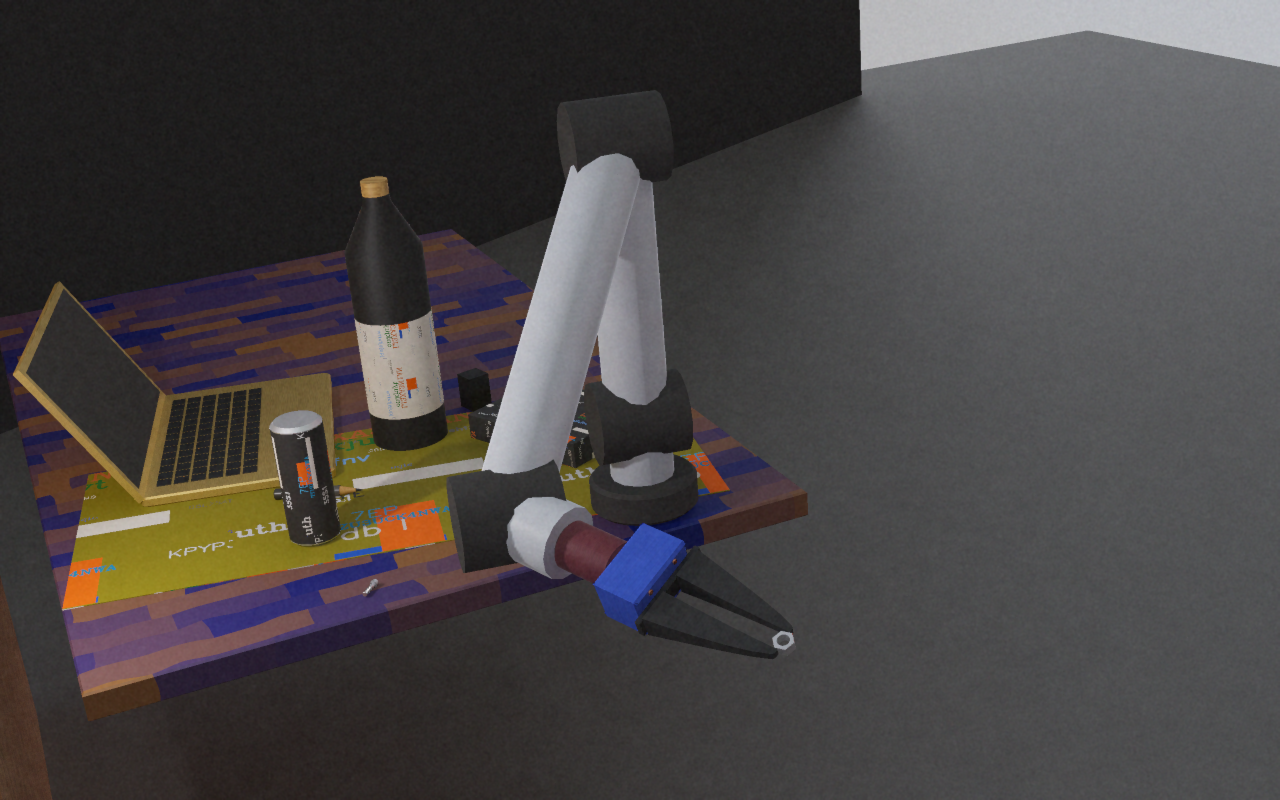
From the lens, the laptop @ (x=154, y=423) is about 1.94 metres away.
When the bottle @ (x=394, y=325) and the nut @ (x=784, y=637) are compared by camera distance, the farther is the bottle.
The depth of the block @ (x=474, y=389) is 1.93 metres.
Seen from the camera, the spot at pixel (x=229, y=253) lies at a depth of 4.27 metres.
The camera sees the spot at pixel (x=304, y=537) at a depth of 1.63 metres.
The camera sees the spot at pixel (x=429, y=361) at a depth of 1.83 metres.
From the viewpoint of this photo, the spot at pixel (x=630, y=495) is 1.61 metres away.
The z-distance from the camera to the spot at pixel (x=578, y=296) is 1.43 metres.
